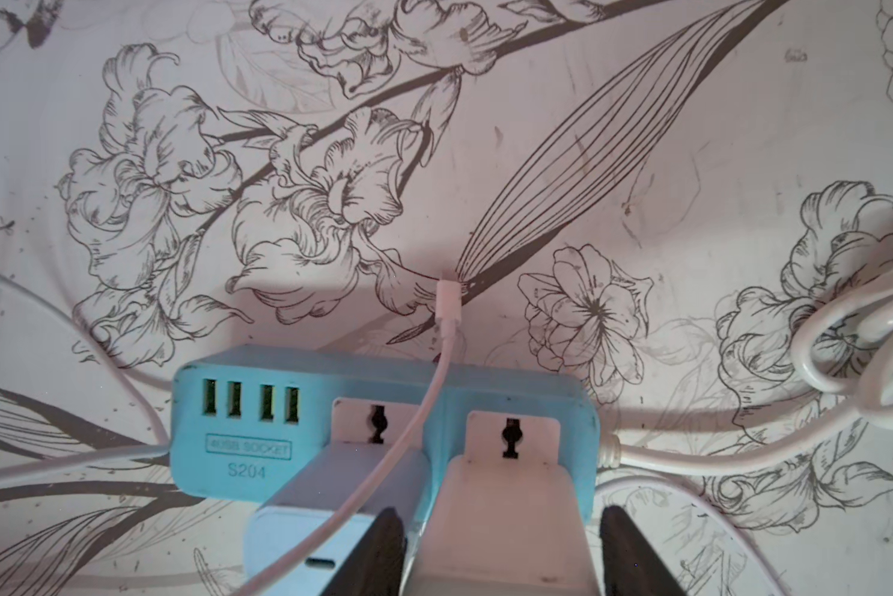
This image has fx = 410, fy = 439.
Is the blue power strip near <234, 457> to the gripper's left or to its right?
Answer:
Left.
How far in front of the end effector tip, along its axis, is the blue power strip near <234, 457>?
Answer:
4.7cm.
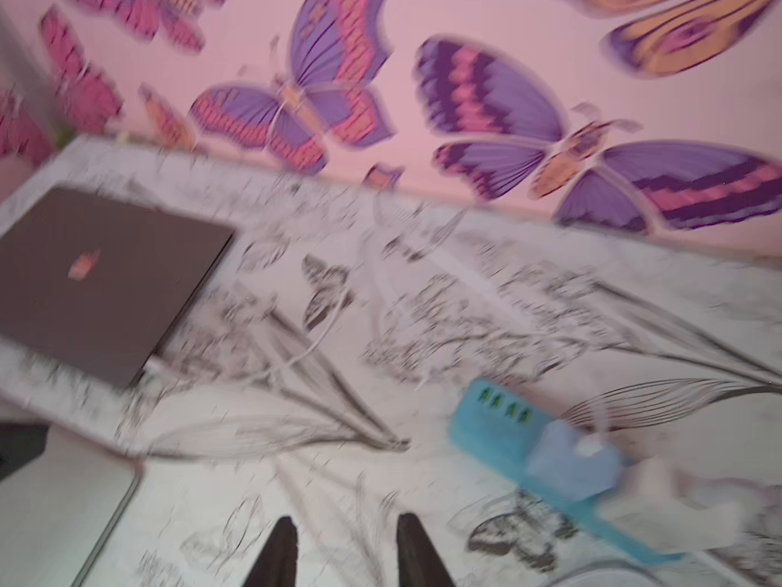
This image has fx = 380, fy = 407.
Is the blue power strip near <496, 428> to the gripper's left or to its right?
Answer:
Right.
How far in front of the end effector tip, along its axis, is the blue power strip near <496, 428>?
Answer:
16.5cm.
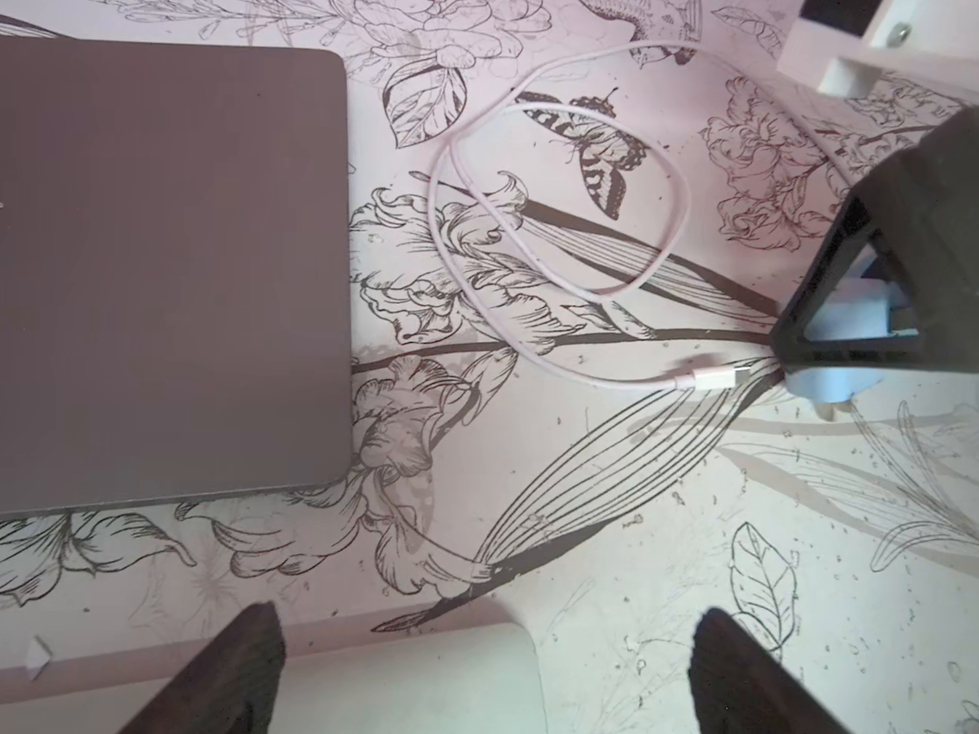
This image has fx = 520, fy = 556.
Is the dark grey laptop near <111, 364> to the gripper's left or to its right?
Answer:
Left.
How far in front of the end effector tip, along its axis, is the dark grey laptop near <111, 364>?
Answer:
11.0cm.
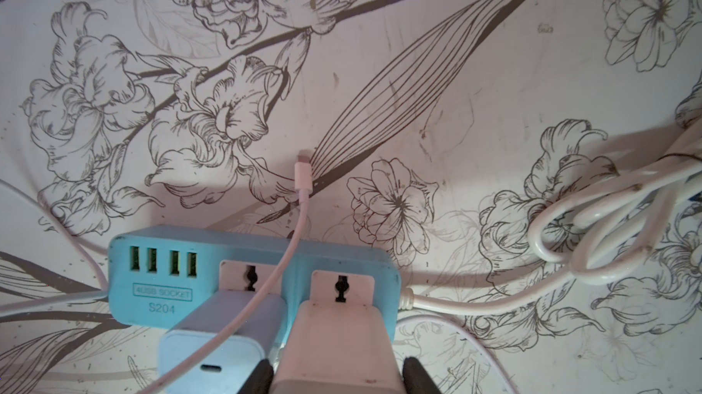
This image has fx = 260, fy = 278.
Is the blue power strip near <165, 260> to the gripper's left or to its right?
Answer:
Left.
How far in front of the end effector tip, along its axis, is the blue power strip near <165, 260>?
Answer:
5.4cm.
